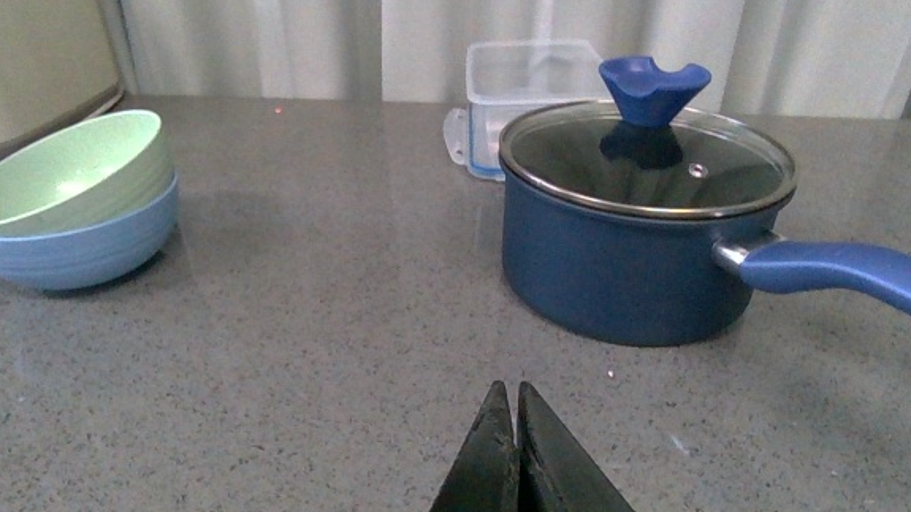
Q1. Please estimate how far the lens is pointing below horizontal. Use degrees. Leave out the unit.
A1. 30

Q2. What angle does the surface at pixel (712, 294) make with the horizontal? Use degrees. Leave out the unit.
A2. 84

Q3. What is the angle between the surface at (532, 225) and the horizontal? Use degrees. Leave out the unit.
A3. 85

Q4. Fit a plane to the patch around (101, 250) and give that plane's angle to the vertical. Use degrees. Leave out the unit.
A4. 18

